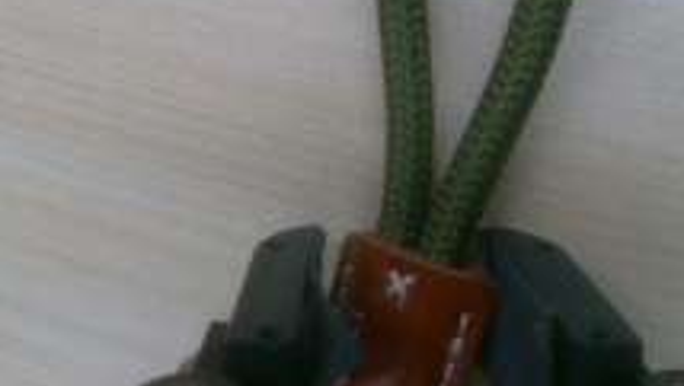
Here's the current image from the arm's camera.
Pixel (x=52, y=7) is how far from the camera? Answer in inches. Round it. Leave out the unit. 5
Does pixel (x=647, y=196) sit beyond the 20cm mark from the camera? no
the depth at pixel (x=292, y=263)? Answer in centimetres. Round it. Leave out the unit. 9
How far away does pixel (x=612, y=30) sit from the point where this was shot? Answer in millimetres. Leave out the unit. 107
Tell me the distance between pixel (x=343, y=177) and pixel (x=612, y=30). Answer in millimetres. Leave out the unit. 47
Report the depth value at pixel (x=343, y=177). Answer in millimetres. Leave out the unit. 117
